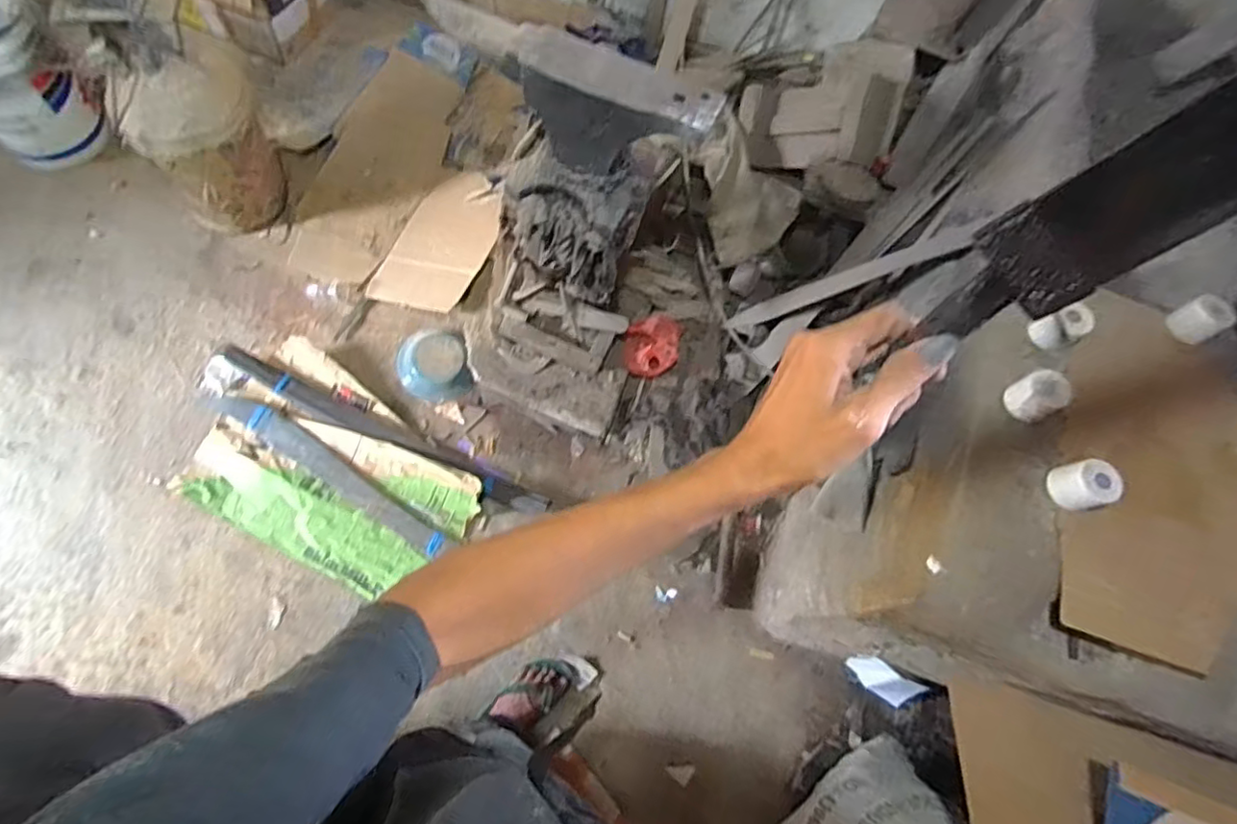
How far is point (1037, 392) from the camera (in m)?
0.917
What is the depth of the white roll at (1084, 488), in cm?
89.2
